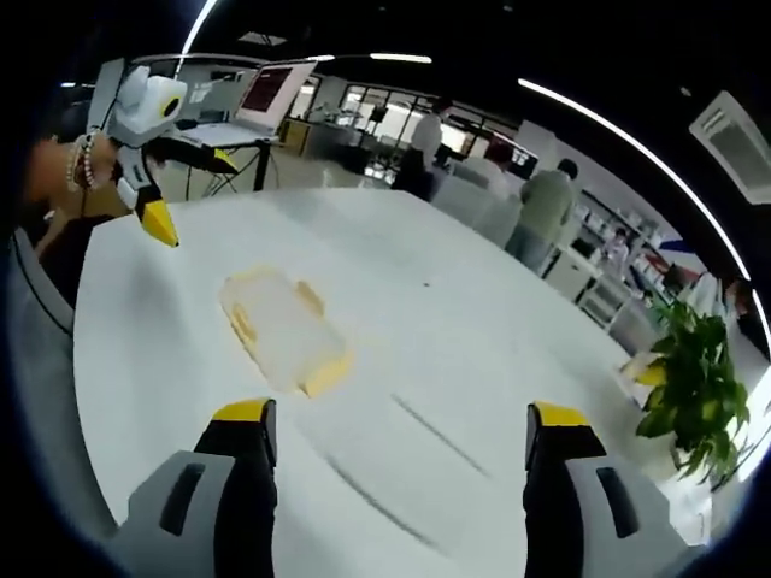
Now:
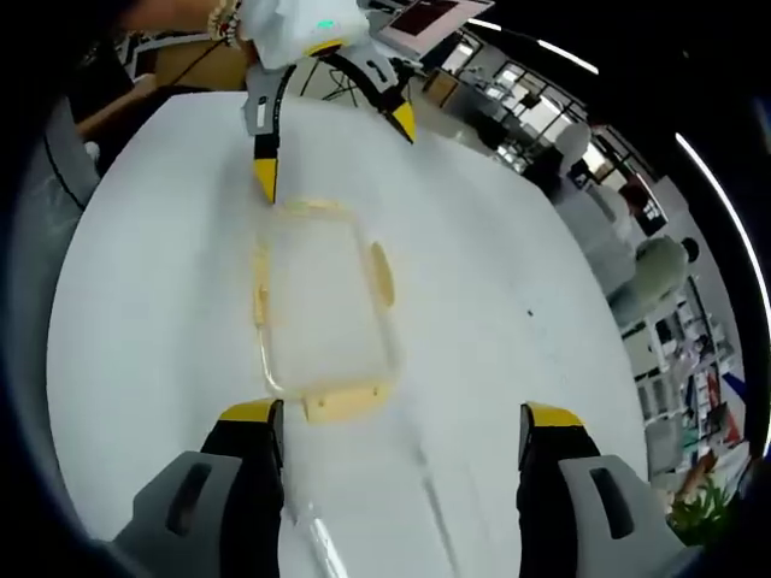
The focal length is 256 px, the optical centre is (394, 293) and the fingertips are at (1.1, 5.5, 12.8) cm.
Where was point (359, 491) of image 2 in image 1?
[365, 430]
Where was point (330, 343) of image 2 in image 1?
[298, 347]
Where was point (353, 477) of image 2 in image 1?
[355, 421]
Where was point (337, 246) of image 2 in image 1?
[276, 291]
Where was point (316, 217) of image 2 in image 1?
[253, 279]
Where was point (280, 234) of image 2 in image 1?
[235, 295]
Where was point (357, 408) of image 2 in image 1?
[334, 377]
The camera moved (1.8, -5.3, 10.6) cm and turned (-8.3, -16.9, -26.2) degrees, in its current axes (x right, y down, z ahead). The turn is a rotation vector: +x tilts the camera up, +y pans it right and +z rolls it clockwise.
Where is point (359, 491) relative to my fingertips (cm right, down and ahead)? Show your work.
In image 1: (365, 430)
Lens distortion: too large to triangulate
Depth by eye ≈ 13.9 cm
Right of the camera ≈ -2.5 cm
Down from the camera ≈ 14.0 cm
Offset = (right, down, depth) - fingertips = (-2.5, 14.0, 13.9) - (1.1, 5.5, 12.8) = (-3.6, 8.5, 1.1) cm
Is that point where the fingertips would close? no
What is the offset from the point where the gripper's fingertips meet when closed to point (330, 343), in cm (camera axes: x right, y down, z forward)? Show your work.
In image 1: (298, 347)
Lens distortion: small
With the camera's turn undone = (298, 347) rotated by (8.3, 16.9, 26.2) degrees = (371, 280)
Disparity in y = 280 - 343 = -63 px
Pixels from centre = 280 - 293 = -13 px
Depth = (focal length * move down - pixels from centre * move ahead) / disparity = (256 * (-5.3) - (-13) * 10.6) / (-63) = (-1356.8 - (-137.8)) / (-63) = -1219 / (-63) = 19.3 cm
Right of the camera ≈ -5.0 cm
Down from the camera ≈ 3.9 cm
Offset = (right, down, depth) - fingertips = (-5.0, 3.9, 19.3) - (1.1, 5.5, 12.8) = (-6.1, -1.6, 6.5) cm
Is that point where the fingertips would close? no
